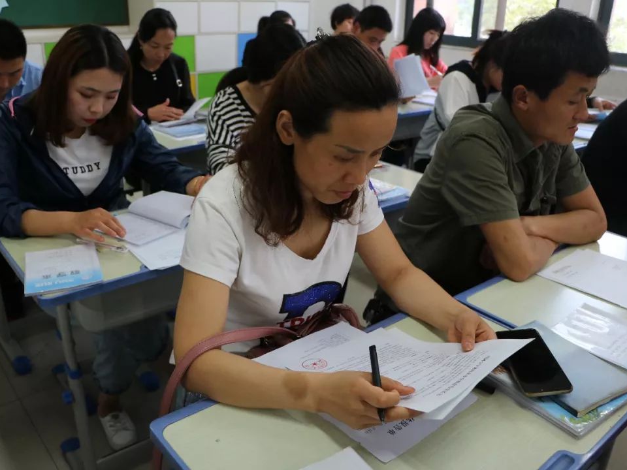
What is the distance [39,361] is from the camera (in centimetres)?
220

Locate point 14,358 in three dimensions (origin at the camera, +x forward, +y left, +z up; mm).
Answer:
(2164, 1206, -496)

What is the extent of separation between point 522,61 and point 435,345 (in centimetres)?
80

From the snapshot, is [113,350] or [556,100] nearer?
[556,100]

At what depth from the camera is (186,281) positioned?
3.16 ft

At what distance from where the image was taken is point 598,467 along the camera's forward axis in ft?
3.52

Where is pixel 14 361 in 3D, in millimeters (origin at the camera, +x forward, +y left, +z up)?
(2138, 1192, -503)

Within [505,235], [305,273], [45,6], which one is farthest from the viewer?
[45,6]

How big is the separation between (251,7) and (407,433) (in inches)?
197

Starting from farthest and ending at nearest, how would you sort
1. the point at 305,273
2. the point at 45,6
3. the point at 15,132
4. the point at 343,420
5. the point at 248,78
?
1. the point at 45,6
2. the point at 248,78
3. the point at 15,132
4. the point at 305,273
5. the point at 343,420

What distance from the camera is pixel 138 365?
6.04 ft

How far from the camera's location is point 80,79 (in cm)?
160

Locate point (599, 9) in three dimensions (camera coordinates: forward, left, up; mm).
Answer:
(4426, -2325, 1832)

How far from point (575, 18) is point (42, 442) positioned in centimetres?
204

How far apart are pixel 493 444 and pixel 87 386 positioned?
1697mm

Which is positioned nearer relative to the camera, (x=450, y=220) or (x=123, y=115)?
(x=450, y=220)

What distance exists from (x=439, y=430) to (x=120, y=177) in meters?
1.48

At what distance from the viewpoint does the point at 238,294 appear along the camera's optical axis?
108cm

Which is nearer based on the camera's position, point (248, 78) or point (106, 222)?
point (106, 222)

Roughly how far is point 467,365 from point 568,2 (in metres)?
4.60

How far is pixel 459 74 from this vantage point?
2890 mm

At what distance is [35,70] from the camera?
280 cm

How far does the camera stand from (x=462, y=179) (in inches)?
55.3
